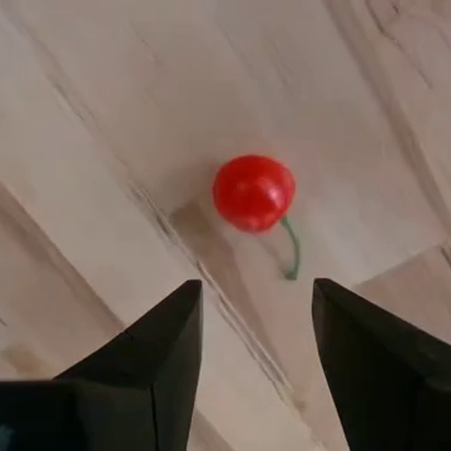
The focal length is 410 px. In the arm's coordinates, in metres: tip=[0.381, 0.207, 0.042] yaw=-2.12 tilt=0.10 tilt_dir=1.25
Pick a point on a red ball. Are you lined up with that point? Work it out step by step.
Red ball: at (254, 182)
Going straight down, the gripper lands at: (266, 231)
Gap right in the picture ≈ -0.004 m
Gap up in the picture ≈ 0.024 m
Picture right, in the arm's axes = (cos(yaw), sin(yaw)) = (cos(-2.12), sin(-2.12)) = (-0.522, -0.853)
Picture up, in the arm's axes = (-sin(yaw), cos(yaw)) = (0.853, -0.522)
Move = gap right × picture right + gap up × picture up = -0.004 × (-0.522, -0.853) + 0.024 × (0.853, -0.522) = (0.023, -0.009) m
New position = tip + move = (0.381, 0.207) + (0.023, -0.009) = (0.404, 0.198) m
Length of the move = √(0.023² + (-0.009)²) = 0.025 m
Lined up (within 0.02 m)? 0.025 ≥ 0.02, so no
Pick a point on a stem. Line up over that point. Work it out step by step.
Stem: at (290, 273)
Going straight down, the gripper lands at: (266, 231)
Gap right in the picture ≈ 0.010 m
Gap up in the picture ≈ -0.018 m
Picture right, in the arm's axes = (cos(yaw), sin(yaw)) = (cos(-2.12), sin(-2.12)) = (-0.522, -0.853)
Picture up, in the arm's axes = (-sin(yaw), cos(yaw)) = (0.853, -0.522)
Move = gap right × picture right + gap up × picture up = 0.010 × (-0.522, -0.853) + (-0.018) × (0.853, -0.522) = (-0.021, 0.001) m
New position = tip + move = (0.381, 0.207) + (-0.021, 0.001) = (0.360, 0.208) m
Length of the move = √((-0.021)² + 0.001²) = 0.021 m
Lined up already (within 0.02 m)? 0.021 ≥ 0.02, so no
